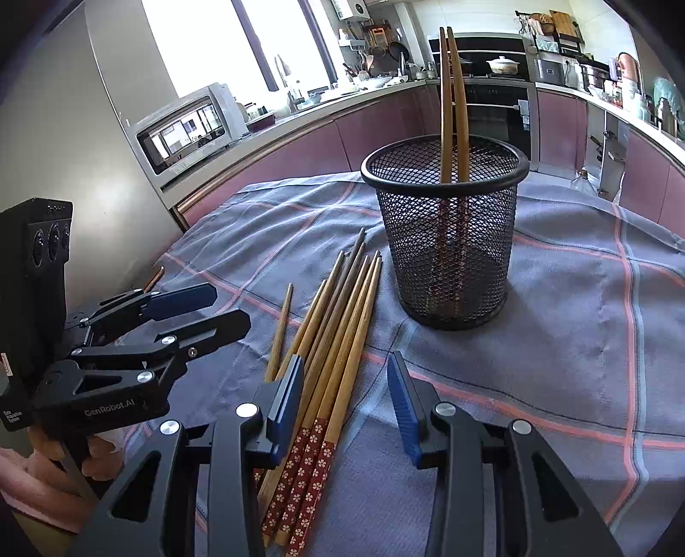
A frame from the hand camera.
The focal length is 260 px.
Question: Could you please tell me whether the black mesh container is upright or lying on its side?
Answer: The black mesh container is standing upright.

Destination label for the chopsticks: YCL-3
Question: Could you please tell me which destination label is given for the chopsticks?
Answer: YCL-3

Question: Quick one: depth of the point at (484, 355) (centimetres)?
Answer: about 13.5 cm

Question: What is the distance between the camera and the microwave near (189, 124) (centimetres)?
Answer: about 60.2 cm

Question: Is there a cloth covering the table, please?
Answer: Yes, a cloth is spread over the table.

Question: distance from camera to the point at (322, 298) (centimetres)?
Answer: about 20.2 cm

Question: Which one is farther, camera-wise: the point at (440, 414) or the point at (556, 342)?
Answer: the point at (556, 342)

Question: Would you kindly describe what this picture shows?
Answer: Black gripper jaws with blue tips are near a bunch of wooden chopsticks on a blue-grey striped cloth, beside a black mesh container holding more chopsticks, with a kitchen in the background.

